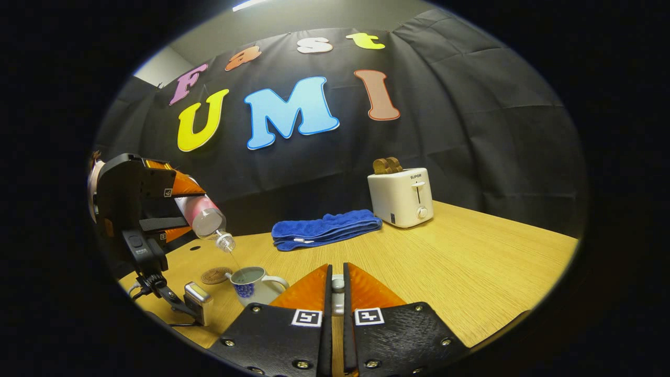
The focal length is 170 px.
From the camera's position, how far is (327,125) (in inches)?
24.05

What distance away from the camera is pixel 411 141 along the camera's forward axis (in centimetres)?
64.9

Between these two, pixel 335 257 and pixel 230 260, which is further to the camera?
pixel 230 260

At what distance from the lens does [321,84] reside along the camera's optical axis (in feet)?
1.966

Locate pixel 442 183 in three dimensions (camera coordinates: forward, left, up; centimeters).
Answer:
(62.5, -46.5, 5.0)

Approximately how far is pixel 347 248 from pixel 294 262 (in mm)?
130

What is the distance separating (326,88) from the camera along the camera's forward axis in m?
0.602

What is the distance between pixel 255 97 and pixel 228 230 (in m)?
0.702

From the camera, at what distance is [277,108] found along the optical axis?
0.599 m

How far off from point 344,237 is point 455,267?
1.005 feet

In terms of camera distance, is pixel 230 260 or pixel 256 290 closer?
pixel 256 290

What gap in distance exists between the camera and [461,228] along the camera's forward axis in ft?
1.016

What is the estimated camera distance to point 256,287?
164 mm

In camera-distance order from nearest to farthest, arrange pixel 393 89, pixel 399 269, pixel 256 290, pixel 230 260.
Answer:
pixel 256 290
pixel 399 269
pixel 230 260
pixel 393 89

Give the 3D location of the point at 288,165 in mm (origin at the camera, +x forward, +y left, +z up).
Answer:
(620, 183, 122)

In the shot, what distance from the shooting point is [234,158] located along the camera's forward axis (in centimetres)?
59.9

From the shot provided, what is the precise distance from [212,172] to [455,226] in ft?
2.982

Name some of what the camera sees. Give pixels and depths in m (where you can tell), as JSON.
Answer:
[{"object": "bright ceiling light strip", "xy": [251, 2]}, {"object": "light wood table", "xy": [471, 251], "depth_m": 0.211}, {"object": "grey wall", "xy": [162, 65]}, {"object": "creased black cloth wall", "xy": [471, 120]}]
